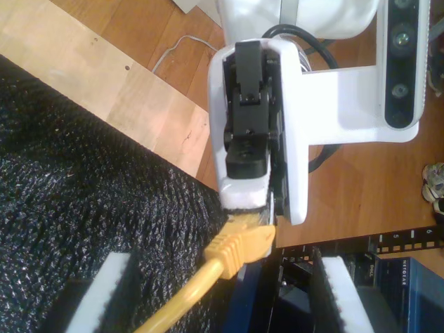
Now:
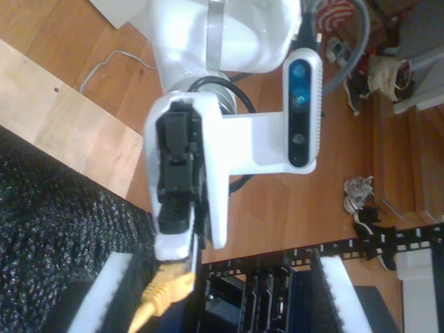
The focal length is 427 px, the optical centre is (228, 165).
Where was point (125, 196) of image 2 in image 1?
[195, 175]
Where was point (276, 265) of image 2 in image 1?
[358, 252]
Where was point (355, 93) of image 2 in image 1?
[436, 72]
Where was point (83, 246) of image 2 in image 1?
[154, 224]
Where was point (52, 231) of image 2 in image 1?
[123, 209]
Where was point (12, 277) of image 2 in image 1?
[84, 254]
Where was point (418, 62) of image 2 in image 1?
out of view
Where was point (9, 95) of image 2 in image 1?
[81, 73]
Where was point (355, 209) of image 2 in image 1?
[436, 197]
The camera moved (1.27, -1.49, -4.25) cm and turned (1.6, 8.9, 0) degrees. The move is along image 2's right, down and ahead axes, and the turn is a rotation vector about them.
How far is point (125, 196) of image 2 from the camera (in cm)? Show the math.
Match in image 1: (195, 175)
Lens distortion: small
Without the rotation = (195, 175) rotated by (-1.6, -8.9, 0) degrees = (127, 187)
Shift in y = 187 - 196 = -9 px, too small to triangulate
Depth ~ 77.6 cm
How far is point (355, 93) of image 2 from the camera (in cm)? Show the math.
Match in image 1: (436, 72)
Lens distortion: small
Without the rotation = (436, 72) rotated by (-1.6, -8.9, 0) degrees = (358, 90)
Shift in x = 358 - 355 = 3 px, too small to triangulate
Depth ~ 426.6 cm
